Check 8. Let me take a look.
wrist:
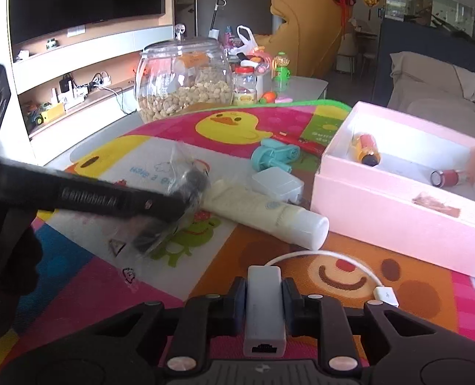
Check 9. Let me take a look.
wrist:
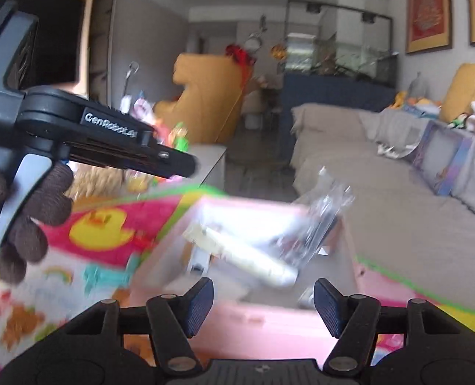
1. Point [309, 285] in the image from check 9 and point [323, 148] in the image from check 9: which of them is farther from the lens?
point [323, 148] in the image from check 9
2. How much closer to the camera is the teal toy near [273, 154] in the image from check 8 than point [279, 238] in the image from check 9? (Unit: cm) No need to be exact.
8
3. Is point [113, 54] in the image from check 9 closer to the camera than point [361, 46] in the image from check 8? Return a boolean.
True
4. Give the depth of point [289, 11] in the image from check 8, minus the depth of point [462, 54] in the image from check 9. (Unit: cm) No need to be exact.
59
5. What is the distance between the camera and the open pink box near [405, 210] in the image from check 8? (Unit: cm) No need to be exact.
18
